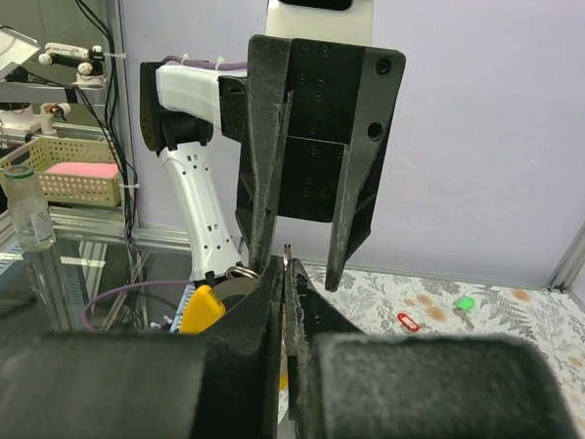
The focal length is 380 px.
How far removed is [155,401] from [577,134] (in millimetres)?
936

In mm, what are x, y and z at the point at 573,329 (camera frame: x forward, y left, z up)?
(772, -568, -222)

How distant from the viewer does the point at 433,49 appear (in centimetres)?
67.7

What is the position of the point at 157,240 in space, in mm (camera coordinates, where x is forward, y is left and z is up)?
(847, 299, -46)

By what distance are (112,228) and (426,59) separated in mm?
741

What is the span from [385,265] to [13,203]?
2.602ft

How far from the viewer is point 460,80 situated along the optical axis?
0.703m

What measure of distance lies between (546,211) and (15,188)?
107.9 cm

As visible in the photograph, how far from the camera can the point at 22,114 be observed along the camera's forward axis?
1.218 meters

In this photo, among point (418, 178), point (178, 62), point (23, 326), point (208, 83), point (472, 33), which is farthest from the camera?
point (418, 178)

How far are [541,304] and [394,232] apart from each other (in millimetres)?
345

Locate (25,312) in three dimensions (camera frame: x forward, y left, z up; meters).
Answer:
(0.629, 0.446, -0.156)

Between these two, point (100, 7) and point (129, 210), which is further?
point (129, 210)

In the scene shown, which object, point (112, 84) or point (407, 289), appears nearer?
point (112, 84)

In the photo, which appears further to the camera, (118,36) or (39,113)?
(39,113)

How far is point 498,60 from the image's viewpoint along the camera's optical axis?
683mm

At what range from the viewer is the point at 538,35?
66.1 centimetres

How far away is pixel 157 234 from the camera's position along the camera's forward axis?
863 millimetres

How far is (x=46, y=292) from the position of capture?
0.674 meters

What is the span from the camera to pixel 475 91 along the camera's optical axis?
71.2 centimetres

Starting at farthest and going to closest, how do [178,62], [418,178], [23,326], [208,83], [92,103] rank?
[418,178], [92,103], [23,326], [178,62], [208,83]

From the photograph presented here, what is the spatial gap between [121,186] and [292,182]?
0.687 m

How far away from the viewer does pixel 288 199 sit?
231mm
